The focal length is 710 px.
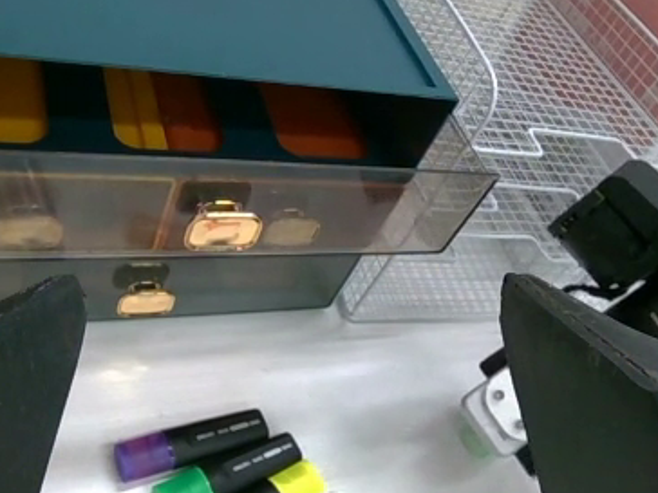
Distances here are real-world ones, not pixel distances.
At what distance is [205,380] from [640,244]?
306 millimetres

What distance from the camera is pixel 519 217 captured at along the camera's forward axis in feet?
2.383

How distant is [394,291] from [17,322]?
54.1 cm

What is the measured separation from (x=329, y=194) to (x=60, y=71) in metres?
0.190

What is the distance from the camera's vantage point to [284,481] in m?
0.472

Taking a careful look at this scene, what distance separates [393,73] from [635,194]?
0.521ft

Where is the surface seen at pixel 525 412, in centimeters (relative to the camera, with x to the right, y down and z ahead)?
(3.6, 3.1, 13.3)

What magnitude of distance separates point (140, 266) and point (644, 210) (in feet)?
1.033

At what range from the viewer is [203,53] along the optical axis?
1.231ft

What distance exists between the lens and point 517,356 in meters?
0.137

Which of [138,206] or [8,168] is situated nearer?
[8,168]

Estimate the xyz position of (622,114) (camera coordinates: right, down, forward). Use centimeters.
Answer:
(26.1, -11.7, 62.6)

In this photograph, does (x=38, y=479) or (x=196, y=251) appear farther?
(x=196, y=251)

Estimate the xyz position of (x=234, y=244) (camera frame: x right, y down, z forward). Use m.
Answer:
(-0.048, -0.001, 0.360)

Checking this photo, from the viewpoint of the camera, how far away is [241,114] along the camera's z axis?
475 millimetres

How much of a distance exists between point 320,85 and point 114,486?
0.277m

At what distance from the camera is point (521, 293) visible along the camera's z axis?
13.4 centimetres

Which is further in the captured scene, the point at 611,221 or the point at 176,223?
the point at 611,221

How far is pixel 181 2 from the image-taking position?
40.0cm

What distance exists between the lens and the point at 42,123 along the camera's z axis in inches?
15.86

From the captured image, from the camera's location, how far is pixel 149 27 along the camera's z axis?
1.223 ft

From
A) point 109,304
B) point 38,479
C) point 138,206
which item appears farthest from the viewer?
point 109,304

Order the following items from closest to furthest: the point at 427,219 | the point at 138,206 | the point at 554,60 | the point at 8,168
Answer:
the point at 8,168 → the point at 138,206 → the point at 427,219 → the point at 554,60
